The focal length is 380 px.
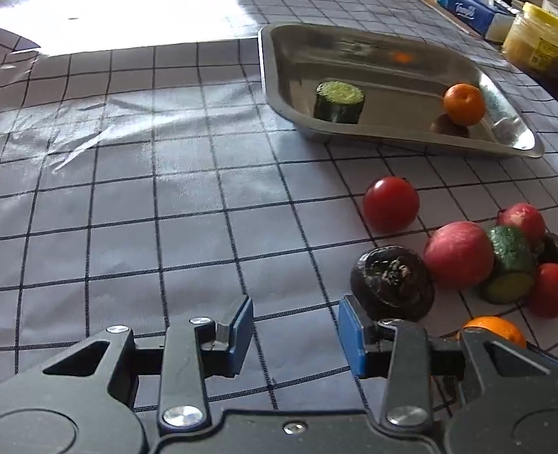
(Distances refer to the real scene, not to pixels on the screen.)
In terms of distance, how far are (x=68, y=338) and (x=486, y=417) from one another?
0.175m

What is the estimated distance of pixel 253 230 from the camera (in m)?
0.216

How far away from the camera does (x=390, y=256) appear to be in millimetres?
186

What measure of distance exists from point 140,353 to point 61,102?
265 millimetres

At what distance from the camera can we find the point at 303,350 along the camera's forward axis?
0.574 ft

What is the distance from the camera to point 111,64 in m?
0.300

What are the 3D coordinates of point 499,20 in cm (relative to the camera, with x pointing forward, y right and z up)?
(49.7, 37.2, 35.1)

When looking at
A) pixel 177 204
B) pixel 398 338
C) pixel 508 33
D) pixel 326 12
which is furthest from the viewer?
pixel 508 33

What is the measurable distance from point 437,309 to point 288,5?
15.92 inches

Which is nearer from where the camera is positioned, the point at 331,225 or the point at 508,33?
the point at 331,225

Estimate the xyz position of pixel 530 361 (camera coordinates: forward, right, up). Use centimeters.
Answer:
(7.2, 6.0, -3.3)

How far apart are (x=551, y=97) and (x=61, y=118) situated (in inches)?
23.58

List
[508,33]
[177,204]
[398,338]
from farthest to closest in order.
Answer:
[508,33] → [177,204] → [398,338]

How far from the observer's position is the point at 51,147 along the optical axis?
0.236 metres

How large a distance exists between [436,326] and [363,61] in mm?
277

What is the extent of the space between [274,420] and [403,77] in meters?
0.373

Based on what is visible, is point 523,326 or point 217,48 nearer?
point 523,326

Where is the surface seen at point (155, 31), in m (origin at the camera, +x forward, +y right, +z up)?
(0.362, -0.138, 0.212)

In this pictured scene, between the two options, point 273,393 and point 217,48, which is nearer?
point 273,393

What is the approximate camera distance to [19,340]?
0.498 feet

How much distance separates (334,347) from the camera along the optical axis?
177 mm

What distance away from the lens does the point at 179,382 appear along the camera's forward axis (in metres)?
0.073

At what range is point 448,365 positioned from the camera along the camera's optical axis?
3.46 inches
